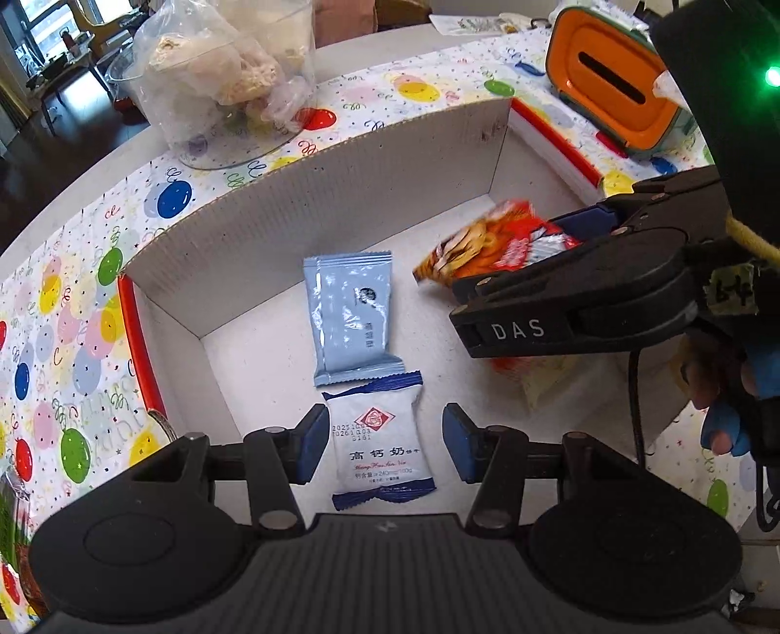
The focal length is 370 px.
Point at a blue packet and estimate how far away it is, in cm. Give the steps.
Location: (347, 287)
Edges: (345, 254), (359, 379)
Apparent size = √((359 - 345)² + (379 - 254)²) = 126 px
Real size ≈ 8.7 cm
Distance from the camera = focal length × real size / apparent size = 370 × 8.7 / 126 = 25.5 cm
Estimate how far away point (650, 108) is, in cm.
26.8
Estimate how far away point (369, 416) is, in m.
0.223
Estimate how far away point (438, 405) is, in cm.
24.3
